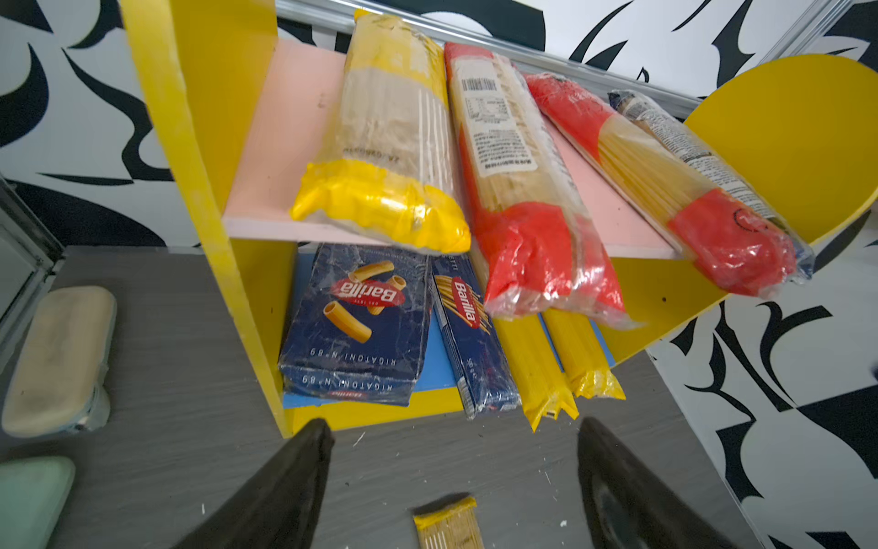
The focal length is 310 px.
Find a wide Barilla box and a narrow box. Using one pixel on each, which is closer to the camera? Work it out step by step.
Wide Barilla box: at (361, 323), depth ~ 34.6 cm
Narrow box: at (470, 333), depth ~ 40.5 cm
Compare the depths: 34.6 < 40.5
Closer: wide Barilla box
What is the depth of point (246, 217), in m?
0.141
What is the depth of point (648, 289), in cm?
45.7
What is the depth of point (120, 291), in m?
0.478
